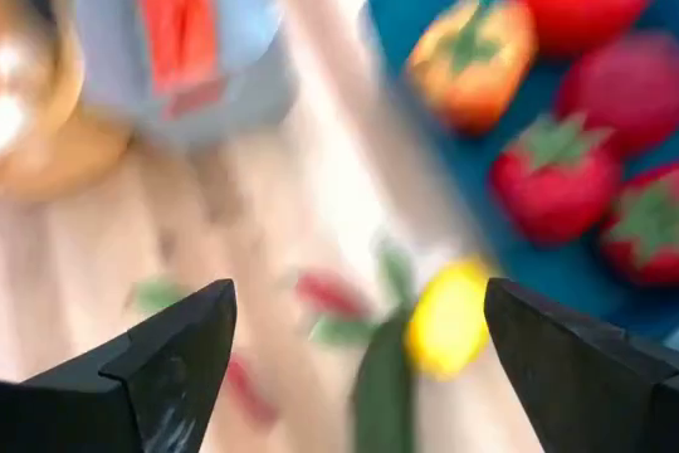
Question: Sideways and up-down adjustment to point the claw at the lemon @ 448,329? Tell me briefly.
Answer: The offset is 5.8 cm right and 7.6 cm down.

Question: Quick check: fingertips to the lemon @ 448,329, along the approach axis, how far? Tell me briefly.
Answer: 9.9 cm along the approach axis.

Question: Report the horizontal and vertical correction that brings the gripper in line with the yellow-orange pepper @ 473,54. Tell me briefly.
Answer: Move 7.9 cm right and 6.9 cm up to align with the yellow-orange pepper @ 473,54.

Question: How far past the fingertips, in the pointing direction, is the red tomato @ 633,83? Tell me briefly.
Answer: Approximately 14.5 cm.

Question: From the jaws, how far left or right is the red tomato @ 633,83? Tell me briefly.
Answer: 16.1 cm right, approximately.

Question: To aim at the red tomato @ 633,83, must I shift up or down in what my camera sees? Tell me briefly.
Answer: Up, in the camera frame.

